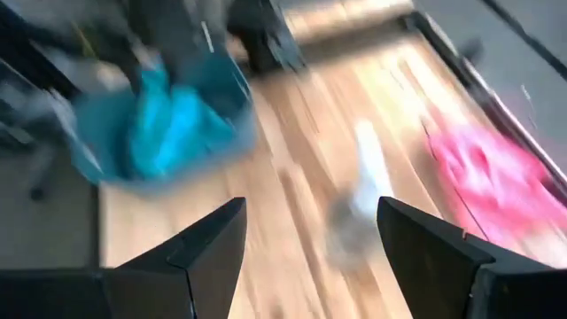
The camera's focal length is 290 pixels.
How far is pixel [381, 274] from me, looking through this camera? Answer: Around 42.7 centimeters.
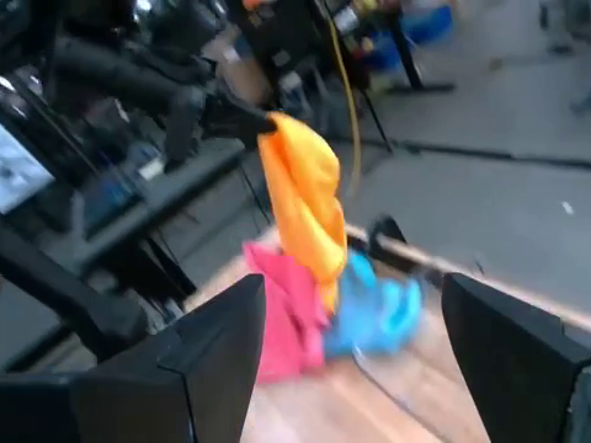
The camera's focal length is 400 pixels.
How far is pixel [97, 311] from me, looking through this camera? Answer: Around 55.6 centimeters.
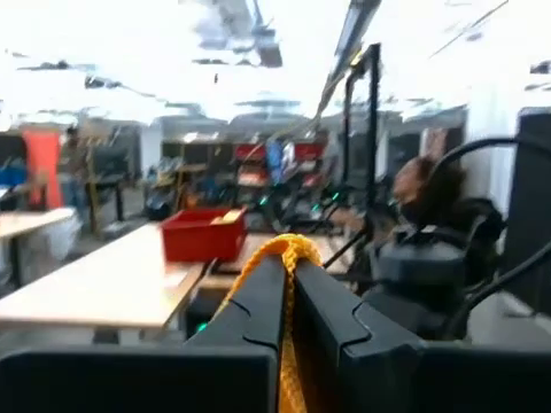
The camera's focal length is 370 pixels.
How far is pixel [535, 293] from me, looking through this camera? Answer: Around 341.1 centimeters.
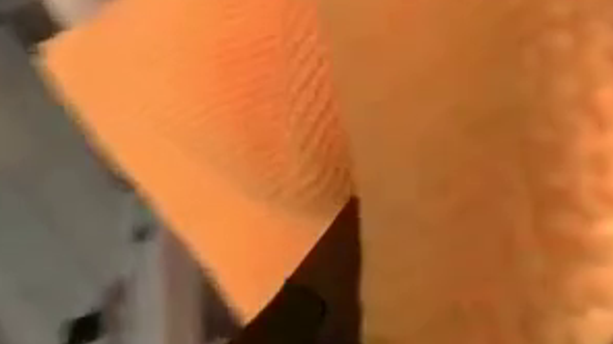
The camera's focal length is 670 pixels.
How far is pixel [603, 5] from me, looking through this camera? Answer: Around 6.8 centimeters.
